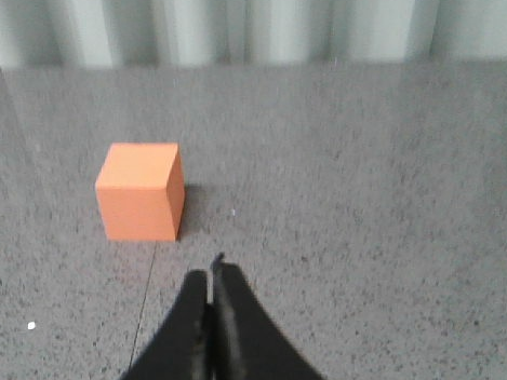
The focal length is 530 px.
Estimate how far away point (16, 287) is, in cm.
42.6
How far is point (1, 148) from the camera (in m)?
0.585
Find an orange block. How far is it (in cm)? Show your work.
Pixel: (138, 185)
Endpoints: (139, 144), (139, 240)
Size in the image = 240 - 144 = 96 px
Actual size: about 8.4 cm
Depth = focal length * actual size / size in the image = 530 * 8.4 / 96 = 46.4 cm
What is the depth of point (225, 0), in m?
0.694
